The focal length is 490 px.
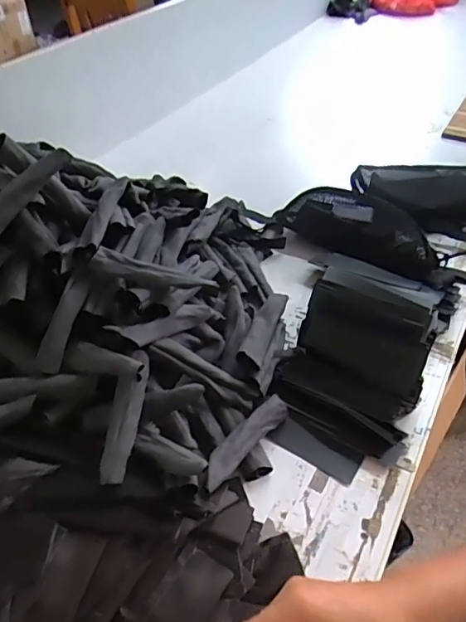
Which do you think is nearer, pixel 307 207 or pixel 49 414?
pixel 49 414

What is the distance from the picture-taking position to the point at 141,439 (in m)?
0.545

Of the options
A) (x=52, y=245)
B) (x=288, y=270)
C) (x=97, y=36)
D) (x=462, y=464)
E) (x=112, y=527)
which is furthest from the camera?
(x=462, y=464)

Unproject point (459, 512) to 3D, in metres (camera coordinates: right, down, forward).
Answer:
(0.613, 0.544, 1.317)

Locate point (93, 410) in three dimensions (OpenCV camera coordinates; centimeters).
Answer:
(-16.3, 11.6, 56.9)

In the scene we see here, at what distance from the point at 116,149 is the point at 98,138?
0.074 meters

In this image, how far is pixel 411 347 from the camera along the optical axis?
24.17 inches

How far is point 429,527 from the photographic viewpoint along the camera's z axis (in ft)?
4.247

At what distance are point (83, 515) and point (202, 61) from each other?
0.983m

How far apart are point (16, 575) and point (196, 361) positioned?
0.911 ft

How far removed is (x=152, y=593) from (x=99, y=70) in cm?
126.4

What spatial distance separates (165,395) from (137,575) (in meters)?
0.183

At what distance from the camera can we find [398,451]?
586 millimetres

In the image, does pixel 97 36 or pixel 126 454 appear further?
pixel 97 36

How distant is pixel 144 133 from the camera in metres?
1.500

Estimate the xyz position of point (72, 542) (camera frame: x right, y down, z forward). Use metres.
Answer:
(-0.153, 0.221, 0.465)

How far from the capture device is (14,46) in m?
2.335

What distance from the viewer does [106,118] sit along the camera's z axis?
57.12 inches

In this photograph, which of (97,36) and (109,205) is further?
(97,36)

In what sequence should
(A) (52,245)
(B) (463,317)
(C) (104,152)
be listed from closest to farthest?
(A) (52,245), (B) (463,317), (C) (104,152)

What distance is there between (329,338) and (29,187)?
1.360ft

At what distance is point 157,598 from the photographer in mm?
440

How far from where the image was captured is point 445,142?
1172 millimetres
